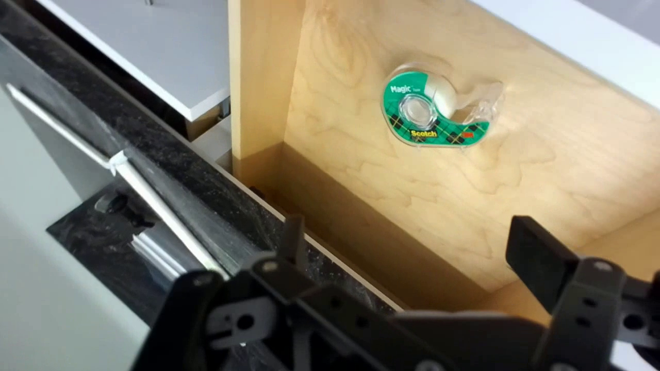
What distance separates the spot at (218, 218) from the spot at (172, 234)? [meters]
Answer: 0.232
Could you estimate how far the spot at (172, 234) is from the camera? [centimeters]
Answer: 57.8
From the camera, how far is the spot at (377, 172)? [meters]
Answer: 0.473
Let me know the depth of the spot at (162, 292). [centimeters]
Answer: 91.6
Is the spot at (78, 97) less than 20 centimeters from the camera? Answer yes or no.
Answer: no
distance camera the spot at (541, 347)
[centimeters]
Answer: 7.5
